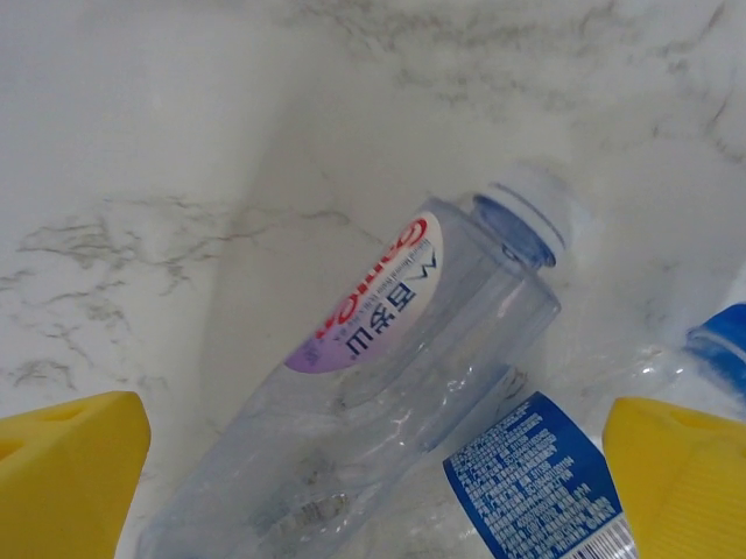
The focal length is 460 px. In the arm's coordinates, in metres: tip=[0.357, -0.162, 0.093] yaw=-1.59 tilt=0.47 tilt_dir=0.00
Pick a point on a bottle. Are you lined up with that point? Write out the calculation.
Bottle: pixel (451, 303)
Where the gripper would land: (378, 375)
Offset right in the picture ≈ 0.021 m
Offset up in the picture ≈ 0.021 m
Picture right, in the arm's axes = (cos(yaw), sin(yaw)) = (cos(-1.59), sin(-1.59)) = (-0.019, -1.000)
Picture up, in the arm's axes = (-sin(yaw), cos(yaw)) = (1.000, -0.019)
Move = offset right × picture right + offset up × picture up = 0.021 × (-0.019, -1.000) + 0.021 × (1.000, -0.019) = (0.021, -0.021) m
Target = tip + move = (0.357, -0.162) + (0.021, -0.021) = (0.378, -0.183) m
Distance to move = √(0.021² + (-0.021)²) = 0.030 m
Lined up (within 0.02 m)? 0.030 ≥ 0.02, so no
